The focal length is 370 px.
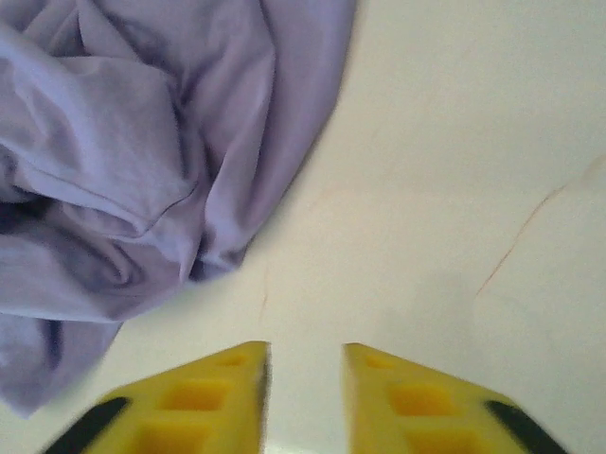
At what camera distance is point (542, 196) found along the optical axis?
0.190 m

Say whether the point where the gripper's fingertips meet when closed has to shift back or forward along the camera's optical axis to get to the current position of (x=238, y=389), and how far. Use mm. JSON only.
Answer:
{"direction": "back", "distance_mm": 26}

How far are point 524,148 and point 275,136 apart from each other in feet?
0.459

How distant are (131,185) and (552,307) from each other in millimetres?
230

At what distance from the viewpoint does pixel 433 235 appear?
205mm

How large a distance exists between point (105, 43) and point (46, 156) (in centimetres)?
8.6

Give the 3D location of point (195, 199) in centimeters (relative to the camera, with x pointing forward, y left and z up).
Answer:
(21.9, 6.2, 1.7)

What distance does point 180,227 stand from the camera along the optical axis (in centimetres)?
21.9

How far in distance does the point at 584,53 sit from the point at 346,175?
14.0 centimetres

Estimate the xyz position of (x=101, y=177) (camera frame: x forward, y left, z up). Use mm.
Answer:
(209, 113, 28)

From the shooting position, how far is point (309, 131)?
232 mm

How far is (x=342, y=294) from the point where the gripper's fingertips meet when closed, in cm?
12.4

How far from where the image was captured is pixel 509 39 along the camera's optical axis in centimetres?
20.9

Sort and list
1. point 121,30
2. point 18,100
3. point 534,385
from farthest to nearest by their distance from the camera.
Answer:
point 121,30 → point 18,100 → point 534,385

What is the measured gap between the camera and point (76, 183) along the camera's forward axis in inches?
8.36

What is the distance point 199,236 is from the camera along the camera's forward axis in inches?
8.84

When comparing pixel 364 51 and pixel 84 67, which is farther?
pixel 364 51

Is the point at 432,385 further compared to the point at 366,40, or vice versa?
the point at 366,40

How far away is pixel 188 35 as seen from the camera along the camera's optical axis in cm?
24.9

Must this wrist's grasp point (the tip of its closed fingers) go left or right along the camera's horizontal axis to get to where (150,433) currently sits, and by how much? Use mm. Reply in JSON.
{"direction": "left", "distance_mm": 26}

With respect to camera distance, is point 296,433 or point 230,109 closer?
point 296,433

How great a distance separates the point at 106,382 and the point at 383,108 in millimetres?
269

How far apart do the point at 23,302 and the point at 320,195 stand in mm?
185

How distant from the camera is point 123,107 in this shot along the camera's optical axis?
207mm

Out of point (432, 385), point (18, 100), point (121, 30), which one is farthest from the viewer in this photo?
point (121, 30)

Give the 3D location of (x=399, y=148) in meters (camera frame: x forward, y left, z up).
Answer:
(0.220, -0.058, 0.047)

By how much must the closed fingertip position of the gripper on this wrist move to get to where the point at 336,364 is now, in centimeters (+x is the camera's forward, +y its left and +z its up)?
(11.6, -1.9, -4.4)
